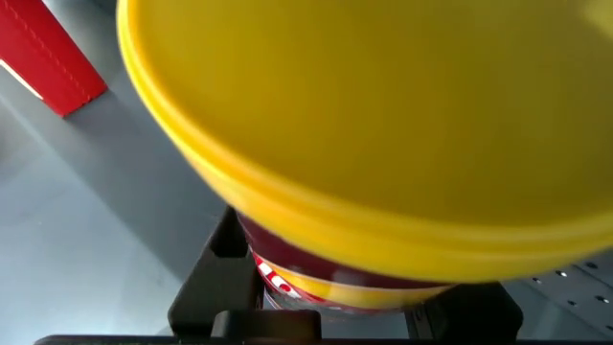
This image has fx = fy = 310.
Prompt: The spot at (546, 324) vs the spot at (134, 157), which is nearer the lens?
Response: spot at (546, 324)

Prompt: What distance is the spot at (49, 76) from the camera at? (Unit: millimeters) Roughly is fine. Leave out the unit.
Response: 257

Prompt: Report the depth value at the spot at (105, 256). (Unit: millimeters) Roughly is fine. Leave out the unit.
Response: 276

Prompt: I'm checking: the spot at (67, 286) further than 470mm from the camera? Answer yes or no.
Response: No

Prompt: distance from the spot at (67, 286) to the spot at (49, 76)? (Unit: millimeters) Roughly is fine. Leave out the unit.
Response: 177

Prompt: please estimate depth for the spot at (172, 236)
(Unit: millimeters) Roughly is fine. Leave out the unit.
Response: 285

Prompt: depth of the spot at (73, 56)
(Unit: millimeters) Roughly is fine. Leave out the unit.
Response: 263

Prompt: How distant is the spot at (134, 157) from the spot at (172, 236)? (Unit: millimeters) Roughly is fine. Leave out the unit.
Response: 111

